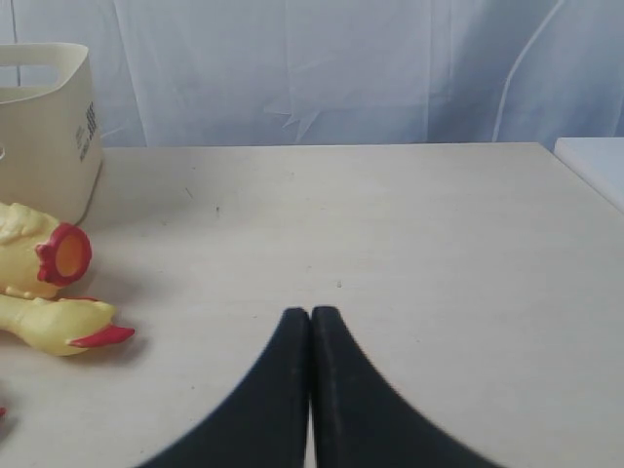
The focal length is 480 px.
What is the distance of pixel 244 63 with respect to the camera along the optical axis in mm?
740

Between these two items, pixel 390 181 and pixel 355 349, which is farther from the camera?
pixel 390 181

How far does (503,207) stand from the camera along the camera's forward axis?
53.3 cm

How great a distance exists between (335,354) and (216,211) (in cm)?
44.9

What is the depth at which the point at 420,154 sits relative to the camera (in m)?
0.647

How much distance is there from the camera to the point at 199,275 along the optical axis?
0.431m

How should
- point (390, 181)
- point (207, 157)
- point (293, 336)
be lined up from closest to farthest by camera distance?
point (293, 336) < point (390, 181) < point (207, 157)

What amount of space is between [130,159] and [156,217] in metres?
0.164

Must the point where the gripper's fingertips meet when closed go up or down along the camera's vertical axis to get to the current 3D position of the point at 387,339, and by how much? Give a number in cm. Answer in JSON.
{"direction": "down", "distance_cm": 6.2}

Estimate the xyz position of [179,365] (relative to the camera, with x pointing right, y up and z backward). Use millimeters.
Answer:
(-93, -108, -346)

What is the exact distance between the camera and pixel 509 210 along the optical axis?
0.527m

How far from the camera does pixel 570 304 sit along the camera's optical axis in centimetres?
40.1

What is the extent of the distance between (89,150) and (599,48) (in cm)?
75.0

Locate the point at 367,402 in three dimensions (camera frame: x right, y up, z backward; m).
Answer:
(0.009, -0.029, -0.075)

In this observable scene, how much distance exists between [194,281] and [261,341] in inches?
3.81

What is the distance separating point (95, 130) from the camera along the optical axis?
0.617 meters

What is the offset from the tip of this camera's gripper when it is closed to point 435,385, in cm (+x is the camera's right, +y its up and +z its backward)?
(8.4, -8.4, -21.1)

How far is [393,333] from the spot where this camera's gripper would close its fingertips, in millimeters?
266

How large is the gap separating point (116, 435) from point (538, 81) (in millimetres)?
759

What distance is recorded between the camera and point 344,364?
0.286 ft

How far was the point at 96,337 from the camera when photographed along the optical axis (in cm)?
33.9

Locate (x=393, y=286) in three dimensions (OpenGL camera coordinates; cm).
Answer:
(7.3, -6.3, -41.9)

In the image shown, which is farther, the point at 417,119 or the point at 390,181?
the point at 417,119

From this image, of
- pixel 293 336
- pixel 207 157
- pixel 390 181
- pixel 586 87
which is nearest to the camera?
pixel 293 336

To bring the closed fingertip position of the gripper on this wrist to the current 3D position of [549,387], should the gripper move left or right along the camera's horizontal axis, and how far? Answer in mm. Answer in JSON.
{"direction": "right", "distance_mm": 162}

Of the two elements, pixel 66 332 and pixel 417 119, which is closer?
pixel 66 332

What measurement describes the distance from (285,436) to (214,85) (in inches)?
29.22
